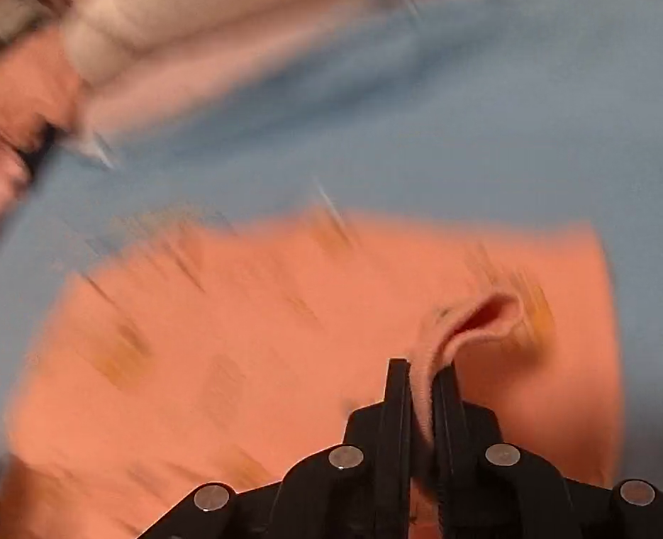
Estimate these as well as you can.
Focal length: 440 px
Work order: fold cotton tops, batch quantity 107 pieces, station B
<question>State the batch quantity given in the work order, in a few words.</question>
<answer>107 pieces</answer>
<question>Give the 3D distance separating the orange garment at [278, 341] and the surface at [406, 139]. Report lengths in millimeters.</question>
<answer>161 millimetres</answer>
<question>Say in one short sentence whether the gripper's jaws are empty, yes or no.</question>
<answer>No, the jaws are pinching a fold of fabric.</answer>
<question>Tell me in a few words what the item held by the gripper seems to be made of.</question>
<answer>Soft fabric</answer>
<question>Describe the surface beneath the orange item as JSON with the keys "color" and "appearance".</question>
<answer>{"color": "blue", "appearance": "plain and smooth-looking"}</answer>
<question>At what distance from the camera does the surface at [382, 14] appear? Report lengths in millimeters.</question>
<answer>294 millimetres</answer>
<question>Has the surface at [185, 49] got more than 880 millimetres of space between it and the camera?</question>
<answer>nope</answer>
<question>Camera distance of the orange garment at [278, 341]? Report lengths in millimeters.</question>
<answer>220 millimetres</answer>
